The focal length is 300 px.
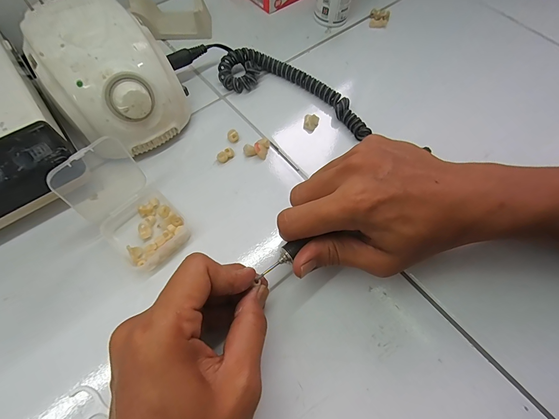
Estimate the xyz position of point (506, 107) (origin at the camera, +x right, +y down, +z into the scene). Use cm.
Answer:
(42.7, -19.2, 55.8)

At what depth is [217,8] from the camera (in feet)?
1.340

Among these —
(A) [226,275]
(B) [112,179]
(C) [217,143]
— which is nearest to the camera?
(A) [226,275]

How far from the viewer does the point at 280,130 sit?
31.2 centimetres

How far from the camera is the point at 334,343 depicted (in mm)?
222

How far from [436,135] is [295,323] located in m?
0.738

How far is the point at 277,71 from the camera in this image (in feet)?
1.118

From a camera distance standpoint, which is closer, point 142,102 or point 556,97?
point 142,102

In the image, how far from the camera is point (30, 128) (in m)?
0.216

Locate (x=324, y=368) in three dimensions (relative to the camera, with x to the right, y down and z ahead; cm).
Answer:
(3.3, 11.5, 21.4)

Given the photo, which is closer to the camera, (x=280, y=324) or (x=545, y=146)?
(x=280, y=324)

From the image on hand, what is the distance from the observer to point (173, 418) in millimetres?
137

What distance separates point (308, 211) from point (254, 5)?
1.150ft

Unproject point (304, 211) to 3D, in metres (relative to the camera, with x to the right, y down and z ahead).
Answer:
(0.017, 0.001, 0.201)

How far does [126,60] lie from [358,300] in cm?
27.2

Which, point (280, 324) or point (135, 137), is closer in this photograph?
point (280, 324)

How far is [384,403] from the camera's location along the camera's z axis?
207mm

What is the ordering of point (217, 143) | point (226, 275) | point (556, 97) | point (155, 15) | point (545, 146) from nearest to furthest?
point (226, 275), point (217, 143), point (155, 15), point (556, 97), point (545, 146)

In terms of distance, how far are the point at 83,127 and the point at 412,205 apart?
10.53 inches

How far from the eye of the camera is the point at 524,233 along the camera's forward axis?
20.4 centimetres

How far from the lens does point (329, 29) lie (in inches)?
15.30

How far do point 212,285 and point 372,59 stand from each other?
2.490 ft

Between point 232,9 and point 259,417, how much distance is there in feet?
1.541
